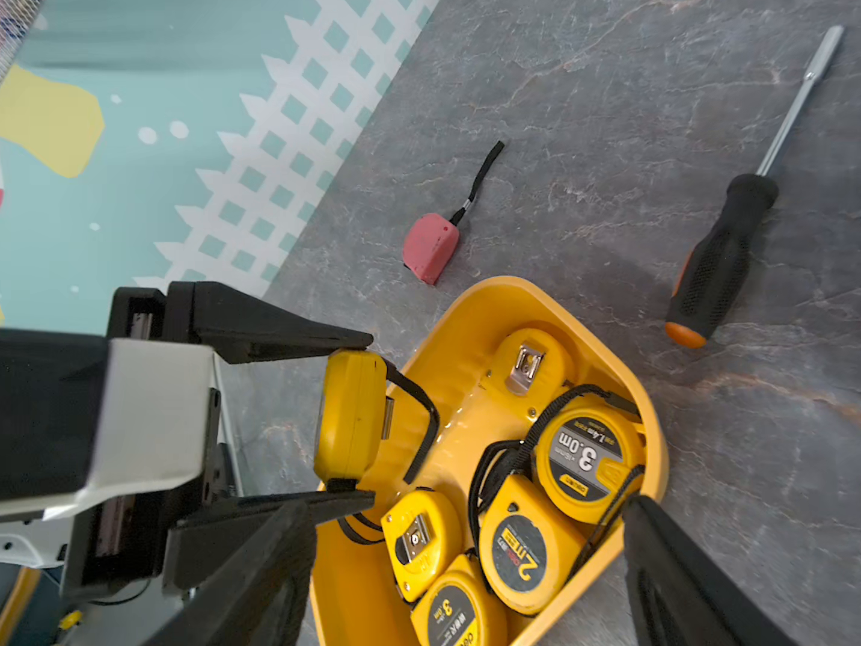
<question>left/right distance from the fingertips to the shallow yellow-orange plastic storage box at (366,633)
(Unit: centimeters)</question>
<answer>left by 6.6</answer>
<question>Calculate the tool-frame translation, excluding approach, that aligns the gripper with the screwdriver at (715,270). (Unit: centimeters)</question>
<answer>right by 13.3 / up by 0.5</answer>
<question>Moving forward 10 cm along where it's aimed, does the hand stay short of the tape measure at (458,616)?</question>
<answer>no</answer>
<question>If we only count the gripper's forward direction, how far is the shallow yellow-orange plastic storage box at (366,633) from the fingertips? (Unit: centimeters) Digits only.</question>
<answer>8.4</answer>
<question>For alignment with the tape measure at (458,616), how should the TCP move across and up or down in its own frame? (Unit: centimeters)</question>
<answer>left by 0.5 / down by 17.5</answer>
<question>Distance the end effector must still advance to come level with the screwdriver at (715,270)? (Unit: centimeters) Digits only.</question>
<answer>14.0</answer>
<question>Given the wrist camera frame, should the end effector be moved up or down to point directly at the shallow yellow-orange plastic storage box at (366,633)?</question>
<answer>down</answer>
